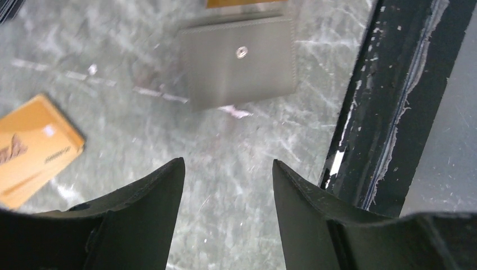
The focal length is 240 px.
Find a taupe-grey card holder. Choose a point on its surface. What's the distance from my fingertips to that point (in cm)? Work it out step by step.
Where the fingertips would meet: pixel (227, 165), depth ≈ 14.9 cm
Taupe-grey card holder: pixel (239, 53), depth ≈ 21.6 cm
Forward = object depth − fingertip depth = 21.6 − 14.9 = 6.7 cm
Right of the fingertips ≈ 0.7 cm
Down from the fingertips ≈ -9.2 cm
Straight-line distance = √(forward² + right² + down²) = √(6.7² + 0.7² + (-9.2)²) = 11.4 cm
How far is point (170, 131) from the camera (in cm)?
24.1
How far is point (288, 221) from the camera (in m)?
0.103
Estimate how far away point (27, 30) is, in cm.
20.1
